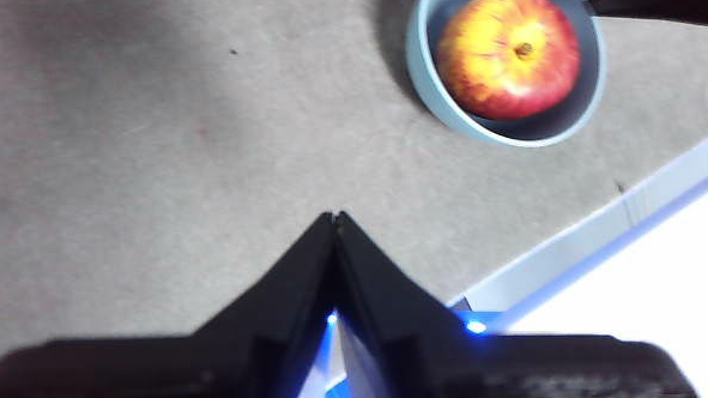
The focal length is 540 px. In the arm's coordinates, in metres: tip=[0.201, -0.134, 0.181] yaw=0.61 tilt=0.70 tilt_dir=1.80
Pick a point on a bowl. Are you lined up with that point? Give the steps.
Bowl: pixel (435, 88)
Spot straight below the gripper: (238, 266)
Gap right in the image ≈ 0.091 m
Gap up in the image ≈ 0.088 m
Image right, in the arm's axes = (cos(yaw), sin(yaw)) = (cos(0.61), sin(0.61)) = (0.820, 0.573)
Image up, in the arm's axes = (-sin(yaw), cos(yaw)) = (-0.573, 0.820)
Move = gap right * image right + gap up * image up = 0.091 * (0.820, 0.573) + 0.088 * (-0.573, 0.820) = (0.024, 0.124) m
New position = tip + move = (0.201, -0.134) + (0.024, 0.124) = (0.225, -0.010) m
Distance to move = sqrt(0.024^2 + 0.124^2) = 0.126 m
Lined up (within 0.02 m)? 0.126 >= 0.02, so no
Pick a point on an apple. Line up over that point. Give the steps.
Apple: pixel (507, 54)
Spot straight below the gripper: (238, 266)
Gap right in the image ≈ 0.130 m
Gap up in the image ≈ 0.108 m
Image right, in the arm's axes = (cos(yaw), sin(yaw)) = (cos(0.61), sin(0.61)) = (0.820, 0.573)
Image up, in the arm's axes = (-sin(yaw), cos(yaw)) = (-0.573, 0.820)
Move = gap right * image right + gap up * image up = 0.130 * (0.820, 0.573) + 0.108 * (-0.573, 0.820) = (0.045, 0.163) m
New position = tip + move = (0.201, -0.134) + (0.045, 0.163) = (0.246, 0.029) m
Distance to move = sqrt(0.045^2 + 0.163^2) = 0.169 m
Lined up before the move (within 0.02 m)? 0.169 >= 0.02, so no
